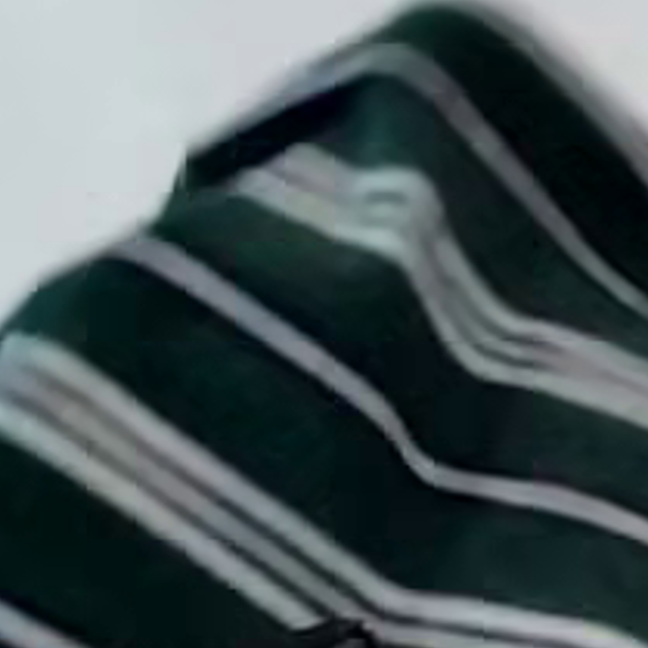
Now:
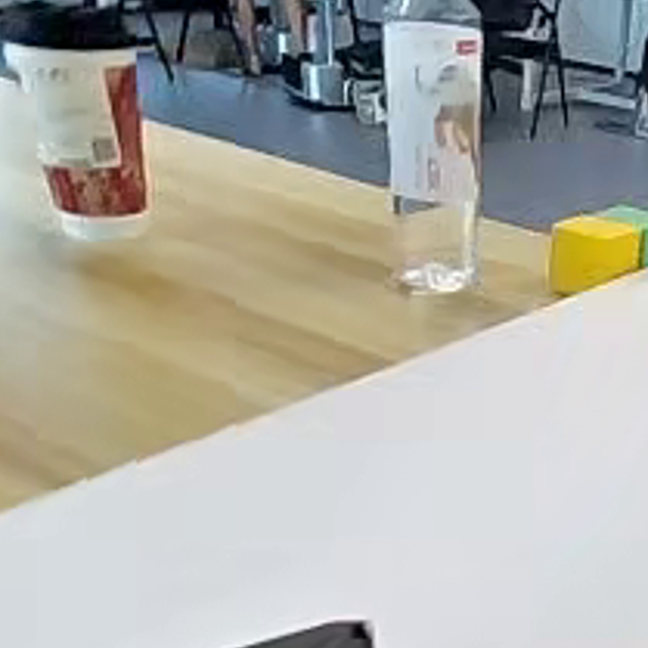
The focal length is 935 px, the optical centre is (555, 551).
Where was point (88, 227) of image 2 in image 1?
out of view
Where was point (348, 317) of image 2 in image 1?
out of view
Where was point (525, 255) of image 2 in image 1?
out of view
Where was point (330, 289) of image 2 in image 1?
out of view
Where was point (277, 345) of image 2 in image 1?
out of view
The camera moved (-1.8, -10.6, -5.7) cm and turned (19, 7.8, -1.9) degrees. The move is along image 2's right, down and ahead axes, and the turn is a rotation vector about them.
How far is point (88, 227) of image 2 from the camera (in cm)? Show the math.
In image 1: out of view, so can't triangulate
Depth by eye ≈ 68.3 cm
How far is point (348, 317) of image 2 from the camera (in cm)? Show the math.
In image 1: out of view, so can't triangulate
Depth by eye ≈ 61.7 cm
